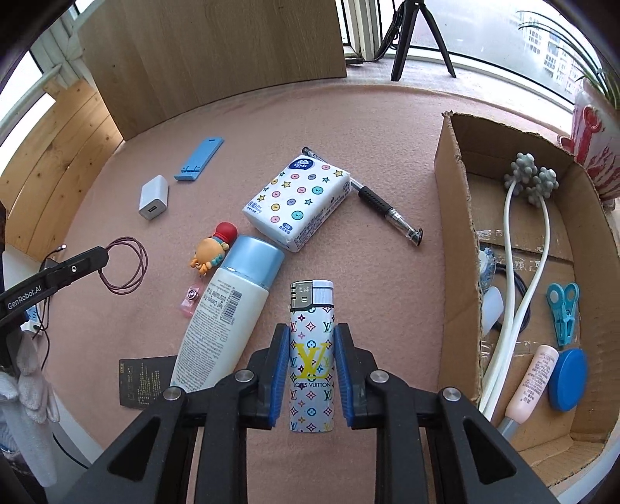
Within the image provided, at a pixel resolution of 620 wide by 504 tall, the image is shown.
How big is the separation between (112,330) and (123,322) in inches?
0.95

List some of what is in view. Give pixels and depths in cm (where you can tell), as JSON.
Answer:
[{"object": "open cardboard box", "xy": [457, 233], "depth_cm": 12.4}, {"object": "white lotion bottle", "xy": [229, 314], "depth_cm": 14.7}, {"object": "white massager", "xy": [531, 182]}, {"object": "tissue pack", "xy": [298, 200], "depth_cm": 17.0}, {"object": "blue lid", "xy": [570, 380]}, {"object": "blue clip", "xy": [562, 314]}]

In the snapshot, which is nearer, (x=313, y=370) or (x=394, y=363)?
(x=313, y=370)

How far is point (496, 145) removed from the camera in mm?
143

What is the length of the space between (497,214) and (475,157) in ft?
0.183

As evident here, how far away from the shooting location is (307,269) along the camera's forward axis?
0.179m

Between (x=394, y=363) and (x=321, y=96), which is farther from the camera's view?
(x=321, y=96)

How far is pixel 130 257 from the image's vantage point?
8.97 inches

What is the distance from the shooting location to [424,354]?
0.455 feet

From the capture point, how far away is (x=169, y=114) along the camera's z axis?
0.369m

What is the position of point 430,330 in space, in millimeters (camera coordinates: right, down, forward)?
(81, 42, 144)

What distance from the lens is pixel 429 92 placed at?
24.7cm

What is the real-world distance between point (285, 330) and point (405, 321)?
0.280ft

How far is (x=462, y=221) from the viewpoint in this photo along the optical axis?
11.5cm

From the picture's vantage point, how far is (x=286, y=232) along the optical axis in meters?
0.162

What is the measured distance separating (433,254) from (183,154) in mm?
343

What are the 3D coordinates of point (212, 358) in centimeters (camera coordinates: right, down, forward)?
(-6.4, 5.9, 14.0)

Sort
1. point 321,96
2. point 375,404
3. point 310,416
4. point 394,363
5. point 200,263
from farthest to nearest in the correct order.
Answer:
point 321,96, point 200,263, point 394,363, point 310,416, point 375,404
